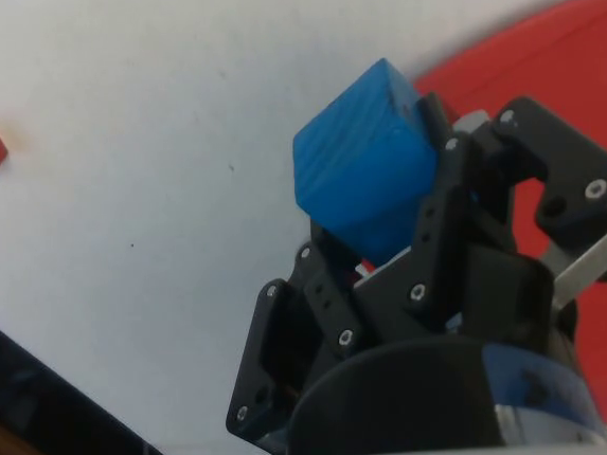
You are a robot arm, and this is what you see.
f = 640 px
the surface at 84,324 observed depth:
22.4 inches.
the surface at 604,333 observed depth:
21.1 inches.
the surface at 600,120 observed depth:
16.1 inches.
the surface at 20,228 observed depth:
19.7 inches.
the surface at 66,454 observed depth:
32.8 inches.
